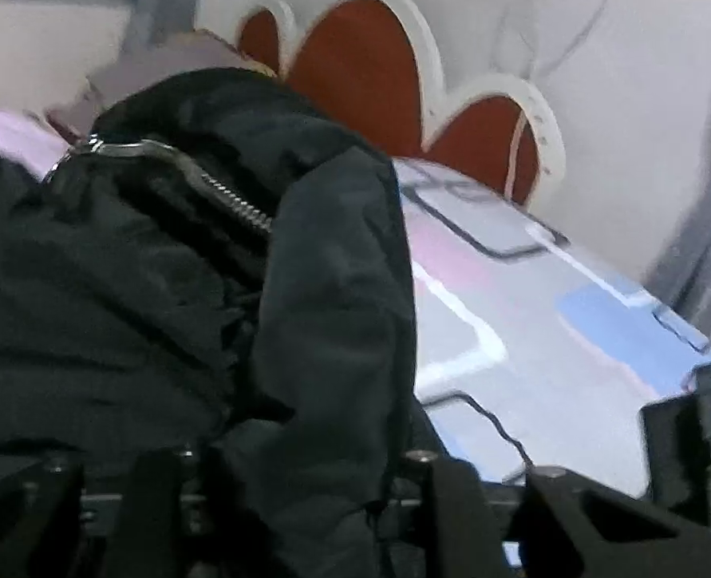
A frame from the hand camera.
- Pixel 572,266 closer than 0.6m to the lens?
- No
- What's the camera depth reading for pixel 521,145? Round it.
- 1.28m
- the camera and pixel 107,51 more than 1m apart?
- Yes
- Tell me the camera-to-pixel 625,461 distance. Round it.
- 0.48m
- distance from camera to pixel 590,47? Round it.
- 1.18m
